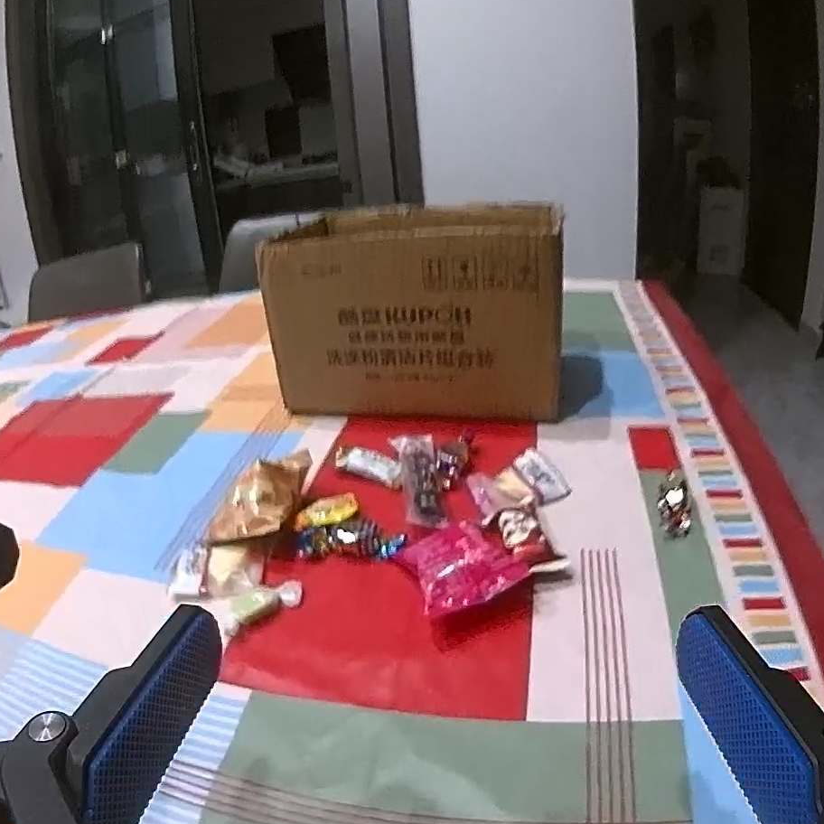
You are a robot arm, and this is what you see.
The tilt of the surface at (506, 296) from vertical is 1 degree.
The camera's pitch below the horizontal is 29 degrees.
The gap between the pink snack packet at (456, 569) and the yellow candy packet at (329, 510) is 48 mm.
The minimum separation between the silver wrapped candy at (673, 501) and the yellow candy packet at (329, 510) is 188 mm.
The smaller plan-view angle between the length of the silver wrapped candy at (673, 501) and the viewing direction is 19 degrees.
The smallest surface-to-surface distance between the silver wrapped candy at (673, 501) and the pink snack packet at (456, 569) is 100 mm.
